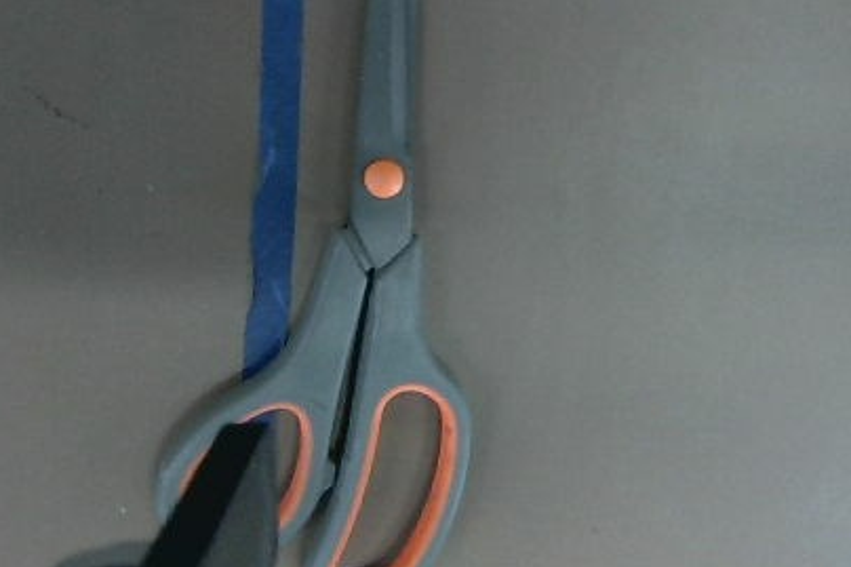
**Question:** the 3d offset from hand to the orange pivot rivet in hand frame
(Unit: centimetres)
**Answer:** left by 3.8, then up by 4.6, then forward by 9.1

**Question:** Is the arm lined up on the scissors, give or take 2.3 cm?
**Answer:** no

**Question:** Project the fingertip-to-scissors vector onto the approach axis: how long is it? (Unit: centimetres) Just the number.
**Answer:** 9.6

